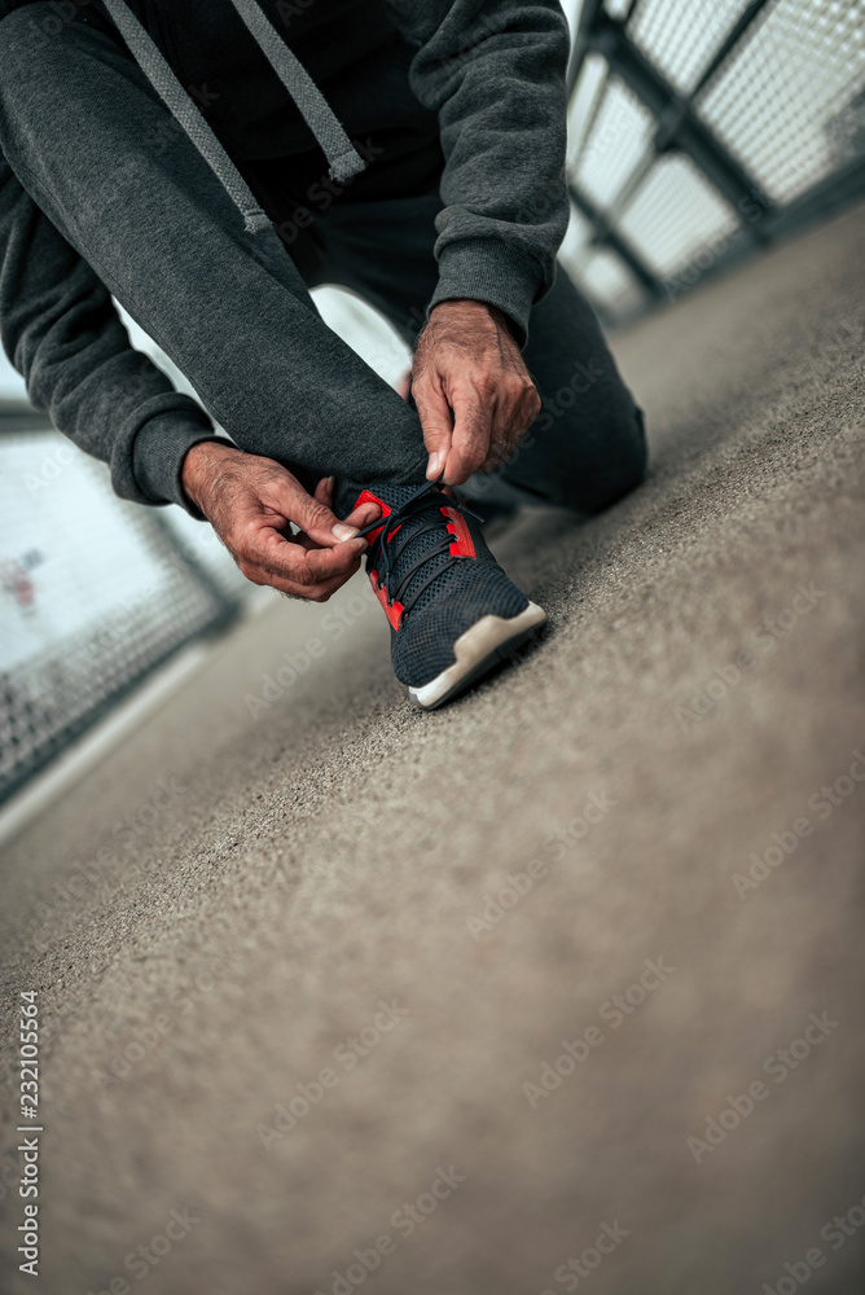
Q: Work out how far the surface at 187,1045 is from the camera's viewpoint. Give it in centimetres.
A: 46.5
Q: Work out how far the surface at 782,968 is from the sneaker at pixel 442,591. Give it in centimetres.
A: 34.3
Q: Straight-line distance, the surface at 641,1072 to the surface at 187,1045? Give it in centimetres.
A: 25.0
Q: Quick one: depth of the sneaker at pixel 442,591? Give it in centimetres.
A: 62.5
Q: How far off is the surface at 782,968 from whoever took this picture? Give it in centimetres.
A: 39.9
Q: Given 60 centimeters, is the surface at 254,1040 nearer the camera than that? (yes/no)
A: yes
